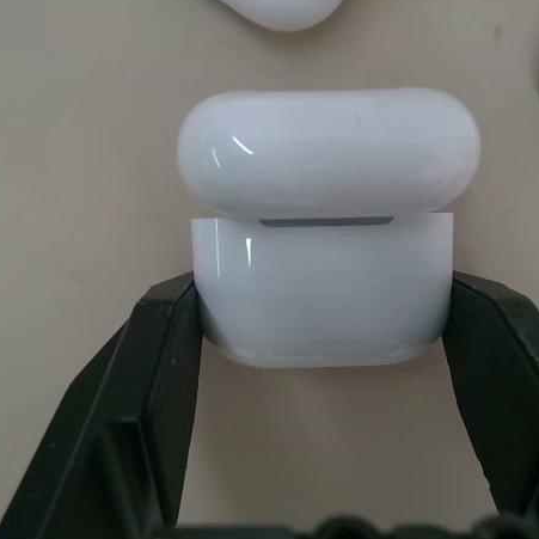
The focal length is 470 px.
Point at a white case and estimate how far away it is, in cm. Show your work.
Position in the image: (322, 255)
Endpoints: (327, 93), (333, 366)
Span in the image = sqrt((333 - 327)^2 + (366 - 93)^2) = 273 px
True span ≈ 4.8 cm
Distance = focal length * true span / span in the image = 470 * 4.8 / 273 = 8.3 cm
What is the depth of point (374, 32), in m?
0.09
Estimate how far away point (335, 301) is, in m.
0.09
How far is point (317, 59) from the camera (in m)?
0.09
